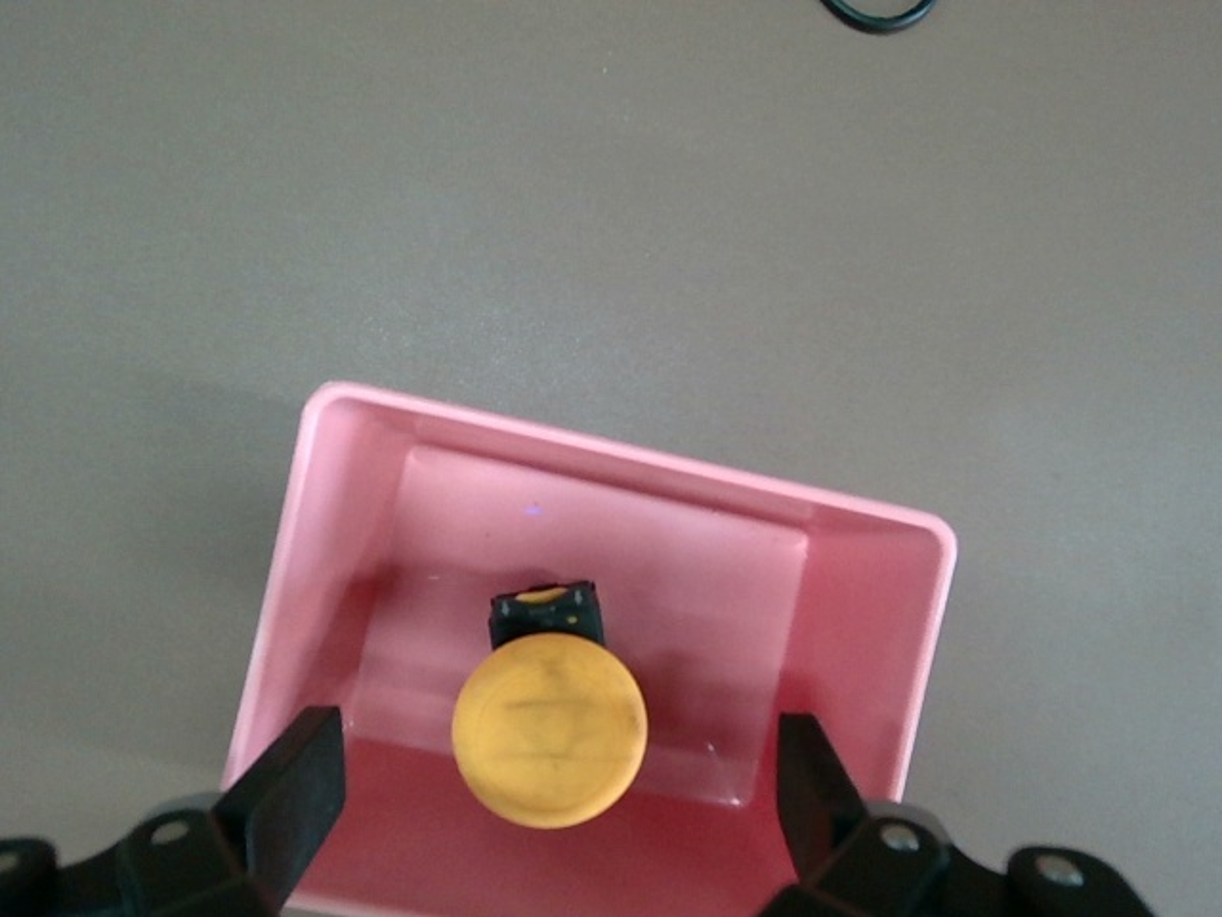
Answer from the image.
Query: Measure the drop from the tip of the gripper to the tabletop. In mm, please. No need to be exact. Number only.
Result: 62
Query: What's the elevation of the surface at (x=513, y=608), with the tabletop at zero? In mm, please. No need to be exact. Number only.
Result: 40
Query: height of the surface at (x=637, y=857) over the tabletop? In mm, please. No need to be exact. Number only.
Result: 32
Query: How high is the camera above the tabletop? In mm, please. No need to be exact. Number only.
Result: 226
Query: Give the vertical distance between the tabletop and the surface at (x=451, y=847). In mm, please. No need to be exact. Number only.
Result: 43
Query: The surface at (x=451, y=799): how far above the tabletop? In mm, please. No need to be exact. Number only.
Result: 23
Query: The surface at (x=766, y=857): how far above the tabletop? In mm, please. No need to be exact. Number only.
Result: 24
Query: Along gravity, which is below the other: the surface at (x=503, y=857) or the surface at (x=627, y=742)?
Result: surface at (x=503, y=857)
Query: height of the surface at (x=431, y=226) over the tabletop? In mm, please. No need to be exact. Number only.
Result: 0
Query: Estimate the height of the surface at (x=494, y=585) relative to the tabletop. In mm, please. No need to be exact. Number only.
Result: 0
